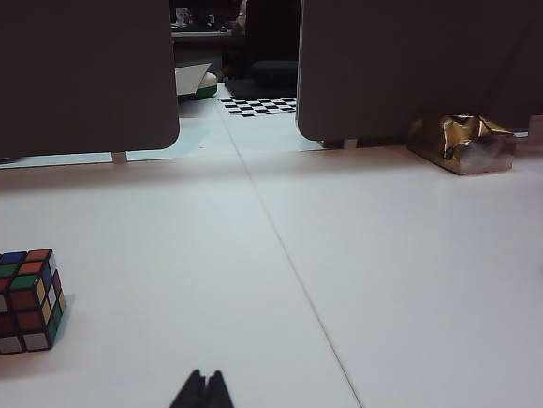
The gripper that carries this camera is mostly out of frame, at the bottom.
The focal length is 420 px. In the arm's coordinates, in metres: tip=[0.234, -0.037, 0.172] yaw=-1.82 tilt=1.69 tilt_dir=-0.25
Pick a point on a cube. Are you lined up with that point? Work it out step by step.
Cube: at (9, 304)
Where the gripper would land, going straight down: below the image
Offset right in the image ≈ -0.165 m
Offset up in the image ≈ 0.177 m
Image right, in the arm's axes = (cos(yaw), sin(yaw)) = (cos(-1.82), sin(-1.82)) = (-0.247, -0.969)
Image up, in the arm's axes = (-sin(yaw), cos(yaw)) = (0.969, -0.247)
Move = offset right × image right + offset up × image up = -0.165 × (-0.247, -0.969) + 0.177 × (0.969, -0.247) = (0.212, 0.116) m
New position = tip + move = (0.234, -0.037) + (0.212, 0.116) = (0.446, 0.079) m
Length of the move = √(0.212² + 0.116²) = 0.242 m
Lined up (within 0.02 m)? 0.242 ≥ 0.02, so no
